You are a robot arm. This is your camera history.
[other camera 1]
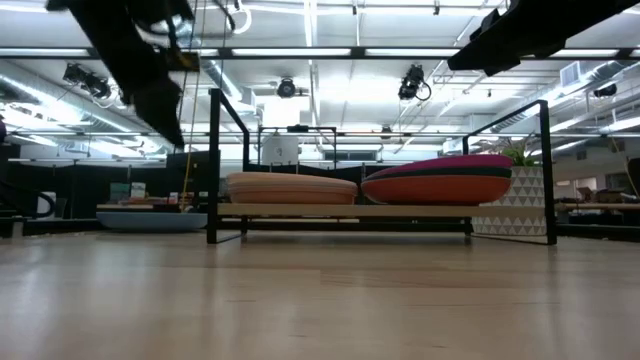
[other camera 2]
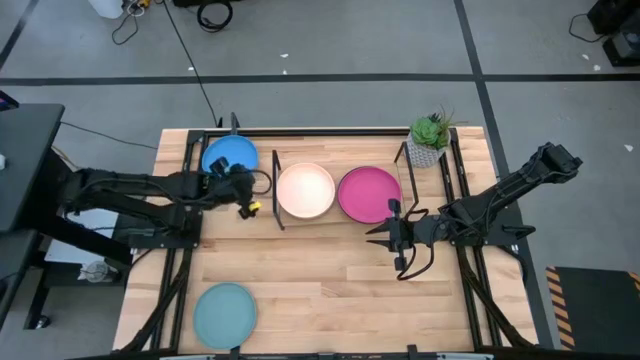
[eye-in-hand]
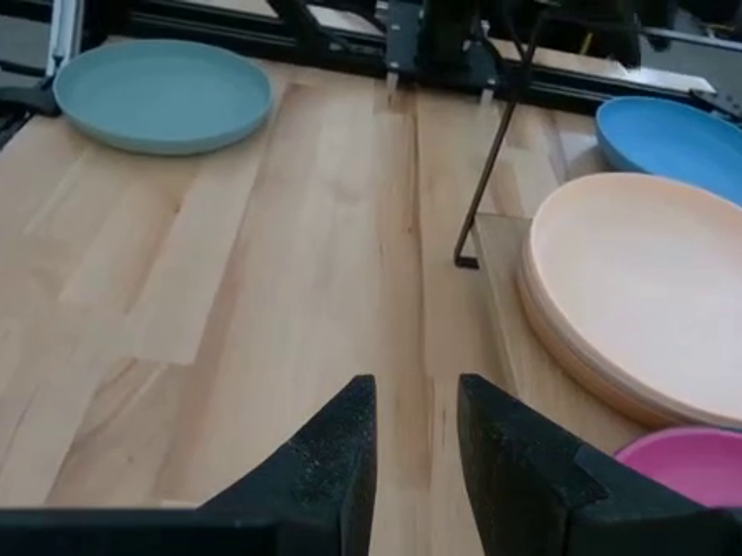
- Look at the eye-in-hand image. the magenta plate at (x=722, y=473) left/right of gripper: right
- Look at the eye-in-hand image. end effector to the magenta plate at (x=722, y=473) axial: 10 centimetres
